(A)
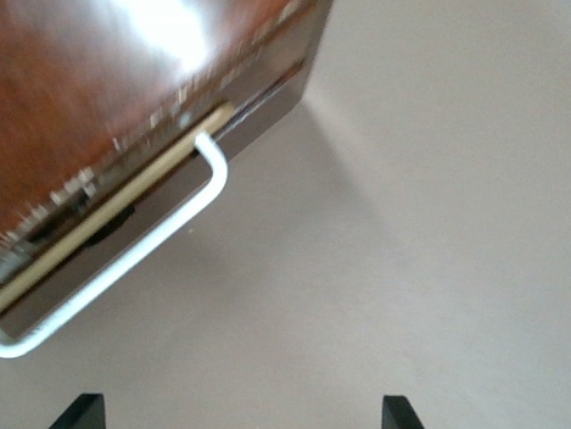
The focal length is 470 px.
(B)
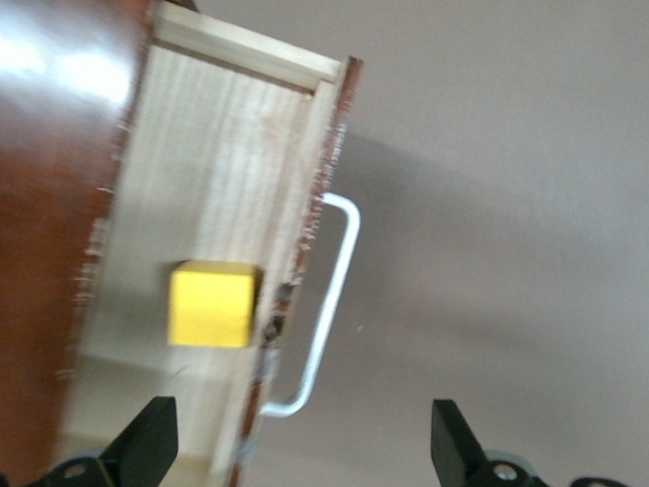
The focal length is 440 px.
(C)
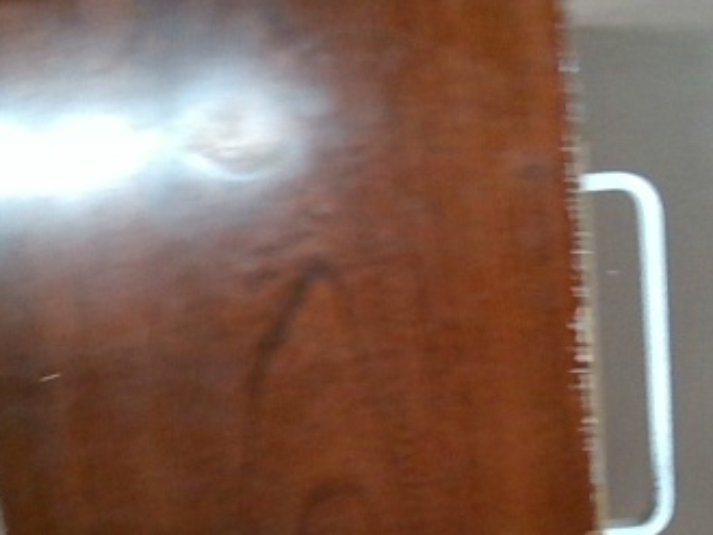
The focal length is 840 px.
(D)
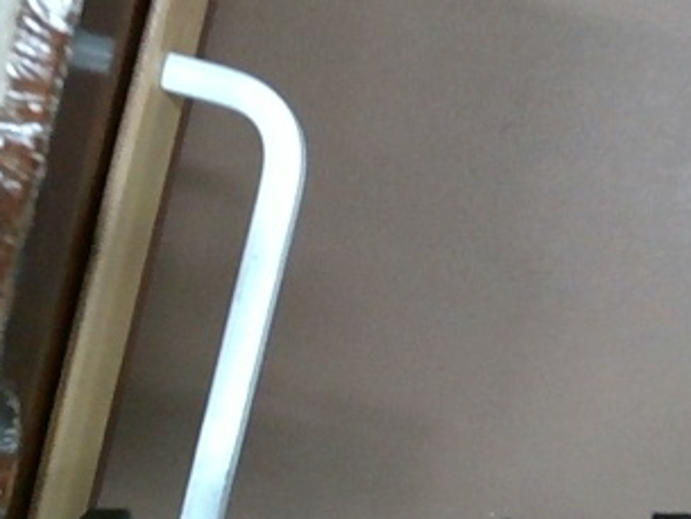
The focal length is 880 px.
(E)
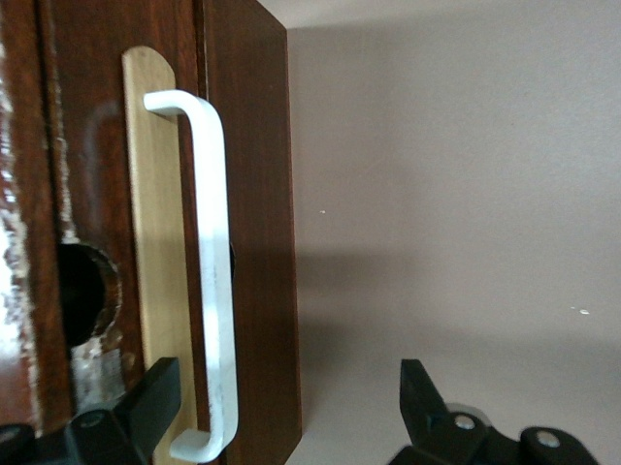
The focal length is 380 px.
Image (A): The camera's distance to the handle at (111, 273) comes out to 9.8 inches.
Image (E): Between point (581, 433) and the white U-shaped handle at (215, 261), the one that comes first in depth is the white U-shaped handle at (215, 261).
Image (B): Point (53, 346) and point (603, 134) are 21.1 inches apart.
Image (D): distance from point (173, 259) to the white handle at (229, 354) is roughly 7.4 inches
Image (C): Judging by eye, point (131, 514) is 14.0 inches from the camera.
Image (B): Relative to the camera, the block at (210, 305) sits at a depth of 11.1 inches.
